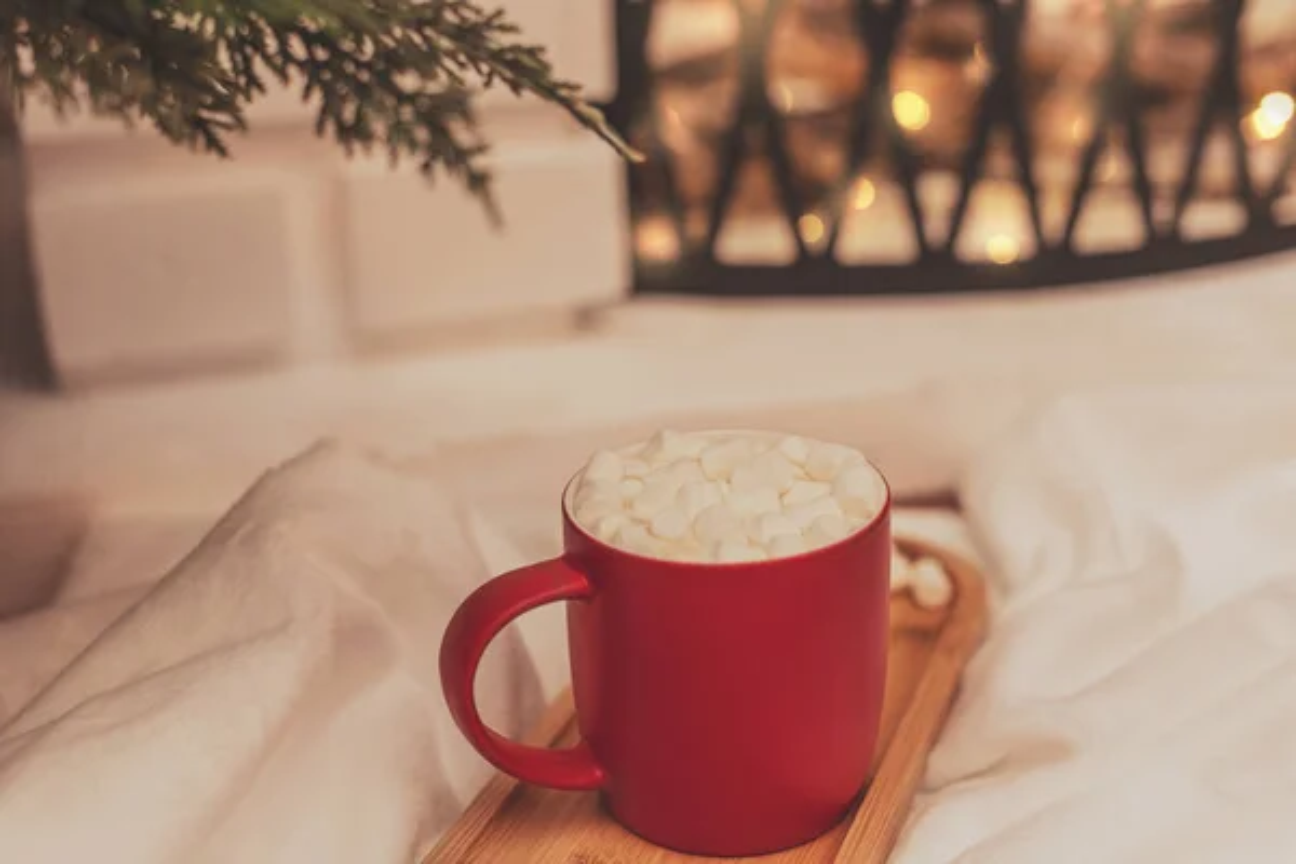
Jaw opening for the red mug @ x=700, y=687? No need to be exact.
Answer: Somewhere near 8 cm.
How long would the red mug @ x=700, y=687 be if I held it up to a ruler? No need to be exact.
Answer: It's about 12 cm long.
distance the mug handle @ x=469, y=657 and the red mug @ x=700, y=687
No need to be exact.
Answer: roughly 6 cm
